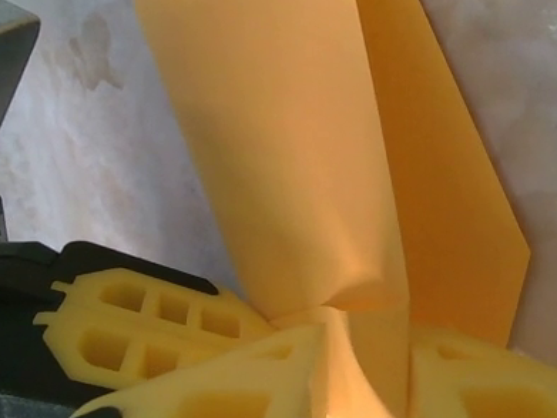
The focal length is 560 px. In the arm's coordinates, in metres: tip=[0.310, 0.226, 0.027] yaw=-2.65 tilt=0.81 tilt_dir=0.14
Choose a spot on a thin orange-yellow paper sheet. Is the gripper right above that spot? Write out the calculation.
Thin orange-yellow paper sheet: pixel (358, 199)
Spot straight below the gripper: (424, 316)
Gap right in the picture ≈ -0.016 m
Gap up in the picture ≈ 0.019 m
Picture right, in the arm's axes = (cos(yaw), sin(yaw)) = (cos(-2.65), sin(-2.65)) = (-0.882, -0.472)
Picture up, in the arm's axes = (-sin(yaw), cos(yaw)) = (0.472, -0.882)
Move = gap right × picture right + gap up × picture up = -0.016 × (-0.882, -0.472) + 0.019 × (0.472, -0.882) = (0.023, -0.009) m
Goal = tip + move = (0.310, 0.226) + (0.023, -0.009) = (0.333, 0.217) m
Length of the move = √(0.023² + (-0.009)²) = 0.025 m
Lined up (within 0.02 m)? 0.025 ≥ 0.02, so no
